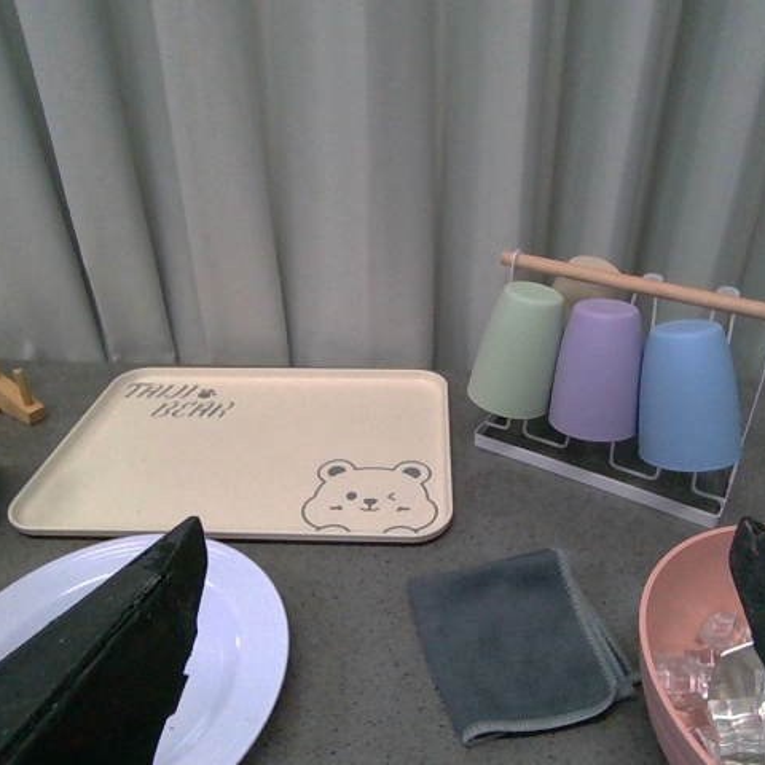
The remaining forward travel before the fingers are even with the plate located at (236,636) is 202 millimetres.
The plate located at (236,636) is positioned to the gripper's left.
